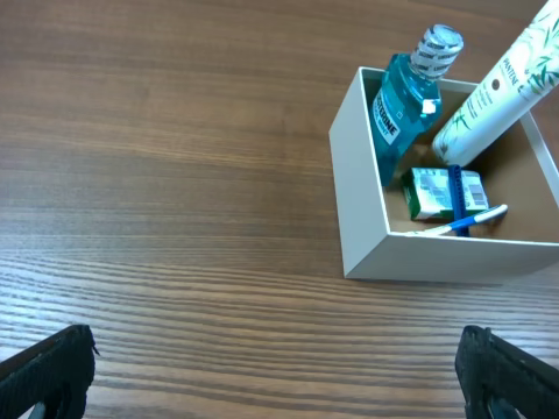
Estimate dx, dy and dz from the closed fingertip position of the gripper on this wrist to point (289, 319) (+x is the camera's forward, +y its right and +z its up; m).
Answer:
(0.245, 0.010, -0.065)

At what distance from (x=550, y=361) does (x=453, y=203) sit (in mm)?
179

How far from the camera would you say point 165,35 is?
0.490m

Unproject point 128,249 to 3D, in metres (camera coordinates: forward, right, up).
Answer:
(0.343, -0.137, -0.037)

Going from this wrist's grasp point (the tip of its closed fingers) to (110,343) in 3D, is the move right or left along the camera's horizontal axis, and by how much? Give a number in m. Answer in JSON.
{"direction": "left", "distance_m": 0.136}

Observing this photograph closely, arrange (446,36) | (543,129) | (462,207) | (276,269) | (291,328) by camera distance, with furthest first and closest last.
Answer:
(543,129), (462,207), (276,269), (291,328), (446,36)

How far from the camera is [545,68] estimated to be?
30.9cm

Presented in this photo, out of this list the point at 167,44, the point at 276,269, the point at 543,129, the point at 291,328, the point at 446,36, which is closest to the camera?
the point at 446,36

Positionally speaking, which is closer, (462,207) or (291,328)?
(291,328)

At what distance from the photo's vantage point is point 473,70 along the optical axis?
1.886ft

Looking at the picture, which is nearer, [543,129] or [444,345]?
[444,345]

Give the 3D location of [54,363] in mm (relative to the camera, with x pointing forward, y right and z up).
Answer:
(79, -47, -33)

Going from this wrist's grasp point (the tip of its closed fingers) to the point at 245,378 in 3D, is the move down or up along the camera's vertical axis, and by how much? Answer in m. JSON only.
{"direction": "down", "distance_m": 0.105}

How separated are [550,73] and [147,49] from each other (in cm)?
43.1

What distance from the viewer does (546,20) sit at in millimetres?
311

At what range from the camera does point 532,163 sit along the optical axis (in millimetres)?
374

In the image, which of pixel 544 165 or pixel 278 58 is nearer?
pixel 544 165

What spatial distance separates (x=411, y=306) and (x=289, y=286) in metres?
0.122

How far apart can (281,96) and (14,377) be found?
0.444m

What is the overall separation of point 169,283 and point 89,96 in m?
0.241

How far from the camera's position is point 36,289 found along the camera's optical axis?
0.313 meters

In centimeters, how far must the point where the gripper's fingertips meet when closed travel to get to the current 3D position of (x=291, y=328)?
25.2

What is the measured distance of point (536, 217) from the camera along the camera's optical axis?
366 millimetres

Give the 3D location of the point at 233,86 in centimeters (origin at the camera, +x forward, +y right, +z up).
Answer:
(46.6, -5.7, 15.2)

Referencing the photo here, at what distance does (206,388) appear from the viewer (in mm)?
301

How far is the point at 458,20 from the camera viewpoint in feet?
2.086

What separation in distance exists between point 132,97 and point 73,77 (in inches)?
2.79
